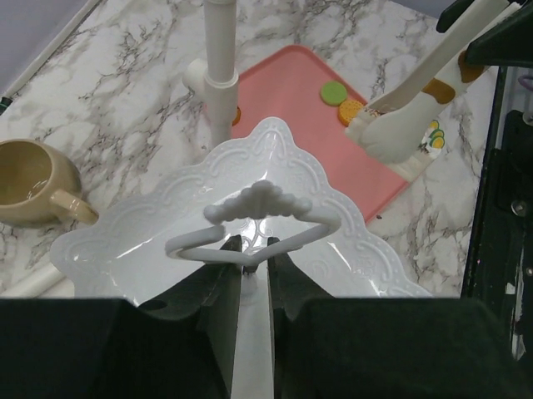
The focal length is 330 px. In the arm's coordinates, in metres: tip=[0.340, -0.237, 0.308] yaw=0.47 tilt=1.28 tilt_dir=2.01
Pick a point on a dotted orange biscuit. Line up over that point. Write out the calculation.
Dotted orange biscuit: pixel (351, 107)
Where the gripper would land: (243, 308)
Offset right in the image ~ 0.164 m
Offset up in the image ~ 0.309 m
Image right, in the arm's axes = (cos(yaw), sin(yaw)) = (cos(0.47), sin(0.47)) = (0.892, 0.453)
Image up, in the arm's axes = (-sin(yaw), cos(yaw)) = (-0.453, 0.892)
Move = offset right * image right + offset up * image up = 0.164 * (0.892, 0.453) + 0.309 * (-0.453, 0.892) = (0.006, 0.350) m
New position = tip + move = (0.340, -0.237) + (0.006, 0.350) = (0.346, 0.113) m
Length of the move = sqrt(0.006**2 + 0.350**2) = 0.350 m
Already lined up (within 0.02 m)? 0.350 >= 0.02, so no
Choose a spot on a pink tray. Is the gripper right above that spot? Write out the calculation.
Pink tray: pixel (280, 87)
Where the gripper would land: (243, 308)
Offset right in the image ~ 0.049 m
Offset up in the image ~ 0.346 m
Image right, in the arm's axes = (cos(yaw), sin(yaw)) = (cos(0.47), sin(0.47)) = (0.892, 0.453)
Image up, in the arm's axes = (-sin(yaw), cos(yaw)) = (-0.453, 0.892)
Move = offset right * image right + offset up * image up = 0.049 * (0.892, 0.453) + 0.346 * (-0.453, 0.892) = (-0.113, 0.331) m
New position = tip + move = (0.340, -0.237) + (-0.113, 0.331) = (0.227, 0.094) m
Length of the move = sqrt((-0.113)**2 + 0.331**2) = 0.350 m
Lined up (within 0.02 m)? 0.350 >= 0.02, so no
